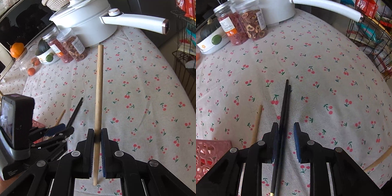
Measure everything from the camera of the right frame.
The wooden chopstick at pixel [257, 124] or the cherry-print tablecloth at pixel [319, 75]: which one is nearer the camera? wooden chopstick
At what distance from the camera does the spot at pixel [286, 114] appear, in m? 0.138
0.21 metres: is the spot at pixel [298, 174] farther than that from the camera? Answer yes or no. no
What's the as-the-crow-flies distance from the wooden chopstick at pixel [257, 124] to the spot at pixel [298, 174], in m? 0.102
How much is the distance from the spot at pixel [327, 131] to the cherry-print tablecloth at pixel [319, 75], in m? 0.097
